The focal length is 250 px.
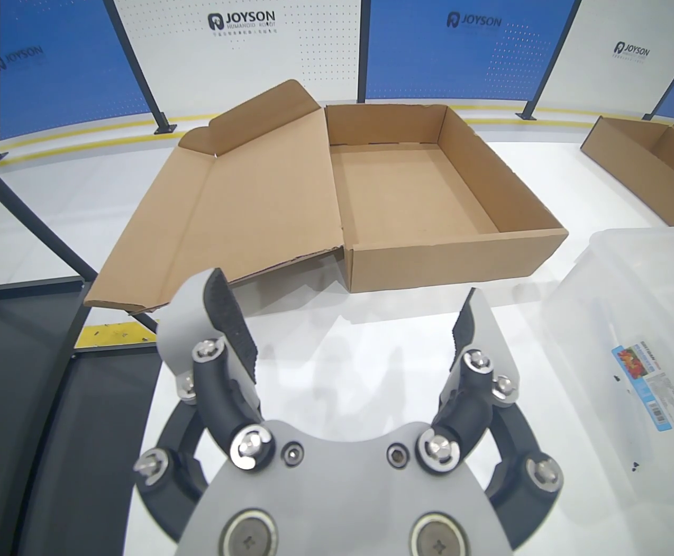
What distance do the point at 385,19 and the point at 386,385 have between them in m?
2.22

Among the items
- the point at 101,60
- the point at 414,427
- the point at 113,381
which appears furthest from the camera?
the point at 101,60

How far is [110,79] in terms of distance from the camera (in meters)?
1.62

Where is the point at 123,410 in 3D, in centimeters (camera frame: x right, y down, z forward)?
(-57.2, 35.3, 64.0)

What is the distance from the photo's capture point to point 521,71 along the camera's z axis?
178.1 cm

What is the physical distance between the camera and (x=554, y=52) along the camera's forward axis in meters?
1.66

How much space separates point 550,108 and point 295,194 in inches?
114.93

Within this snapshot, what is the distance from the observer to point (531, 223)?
27.7 centimetres

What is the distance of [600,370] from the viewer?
191mm

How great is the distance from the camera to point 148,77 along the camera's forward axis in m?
1.68

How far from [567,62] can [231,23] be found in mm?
2487

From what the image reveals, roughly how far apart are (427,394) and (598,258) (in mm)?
172

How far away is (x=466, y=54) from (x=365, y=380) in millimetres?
2430

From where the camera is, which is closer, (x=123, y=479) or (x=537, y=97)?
(x=123, y=479)

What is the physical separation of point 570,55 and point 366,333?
286.6 cm

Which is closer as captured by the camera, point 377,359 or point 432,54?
point 377,359

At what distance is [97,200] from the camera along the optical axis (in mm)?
1340

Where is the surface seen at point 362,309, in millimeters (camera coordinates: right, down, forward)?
(27, 33, 261)

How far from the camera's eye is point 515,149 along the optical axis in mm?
455

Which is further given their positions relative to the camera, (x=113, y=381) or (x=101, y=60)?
(x=101, y=60)

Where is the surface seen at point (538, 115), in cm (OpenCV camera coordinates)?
(175.1, -141.4, 204.9)

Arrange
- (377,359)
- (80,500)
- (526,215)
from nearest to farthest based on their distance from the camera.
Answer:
1. (377,359)
2. (526,215)
3. (80,500)

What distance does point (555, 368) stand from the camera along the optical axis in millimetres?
218
